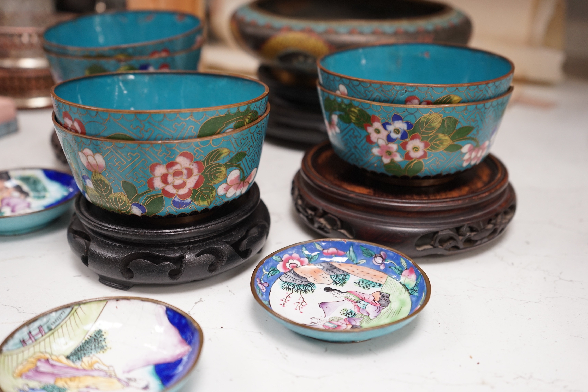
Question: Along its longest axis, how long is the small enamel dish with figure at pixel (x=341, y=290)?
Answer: I'd put the small enamel dish with figure at pixel (x=341, y=290) at 84 mm.

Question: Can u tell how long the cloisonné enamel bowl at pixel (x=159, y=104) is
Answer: It's about 109 mm long.

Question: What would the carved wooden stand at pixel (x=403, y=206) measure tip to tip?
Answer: About 115 mm, I think.

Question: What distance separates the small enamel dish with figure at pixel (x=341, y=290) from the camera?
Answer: Somewhere near 404 mm.

